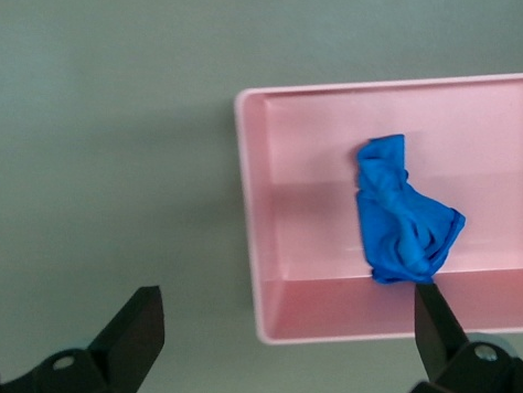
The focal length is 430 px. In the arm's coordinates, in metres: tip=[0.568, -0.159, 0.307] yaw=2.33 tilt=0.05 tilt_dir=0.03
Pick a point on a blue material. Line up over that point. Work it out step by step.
Blue material: pixel (408, 229)
Where the gripper would land: (314, 147)
Error right in the picture ~ 0.089 m
Error up in the picture ~ -0.066 m
Picture right, in the arm's axes = (cos(yaw), sin(yaw)) = (cos(2.33), sin(2.33)) = (-0.688, 0.725)
Picture up, in the arm's axes = (-sin(yaw), cos(yaw)) = (-0.725, -0.688)
Move = error right * picture right + error up * picture up = 0.089 * (-0.688, 0.725) + (-0.066) * (-0.725, -0.688) = (-0.013, 0.110) m
New position = tip + move = (0.568, -0.159) + (-0.013, 0.110) = (0.555, -0.049) m
Length of the move = sqrt((-0.013)**2 + 0.110**2) = 0.111 m
Lined up before the move (within 0.02 m)? 0.111 >= 0.02, so no
